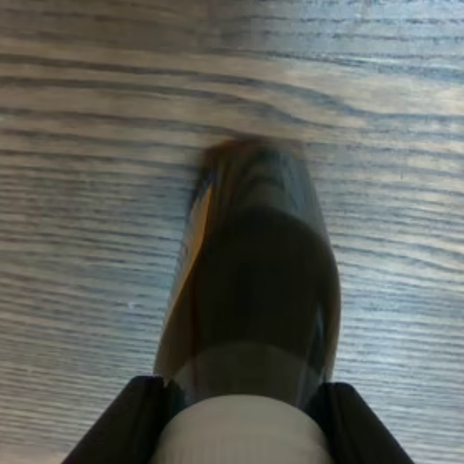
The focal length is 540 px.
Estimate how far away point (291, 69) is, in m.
0.15
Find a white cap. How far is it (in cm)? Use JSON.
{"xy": [243, 459], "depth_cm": 7.0}
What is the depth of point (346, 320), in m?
0.18
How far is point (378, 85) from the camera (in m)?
0.15
